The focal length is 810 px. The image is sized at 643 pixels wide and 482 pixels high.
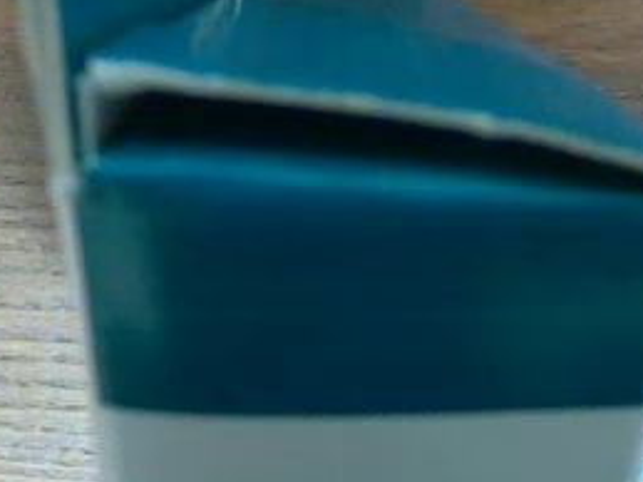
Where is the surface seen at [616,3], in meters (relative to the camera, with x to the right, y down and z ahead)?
(0.036, -0.028, 0.098)

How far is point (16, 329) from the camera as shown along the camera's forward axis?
12.0 centimetres

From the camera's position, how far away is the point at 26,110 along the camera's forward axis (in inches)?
4.27

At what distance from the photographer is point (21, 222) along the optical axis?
11.4 cm

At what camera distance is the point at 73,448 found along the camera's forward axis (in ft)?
0.414

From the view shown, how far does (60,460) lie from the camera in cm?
12.7

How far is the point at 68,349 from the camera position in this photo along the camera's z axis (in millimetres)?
120

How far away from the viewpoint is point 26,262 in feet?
0.380

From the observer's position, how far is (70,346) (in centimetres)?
12.0

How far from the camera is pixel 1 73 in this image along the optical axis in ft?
0.352
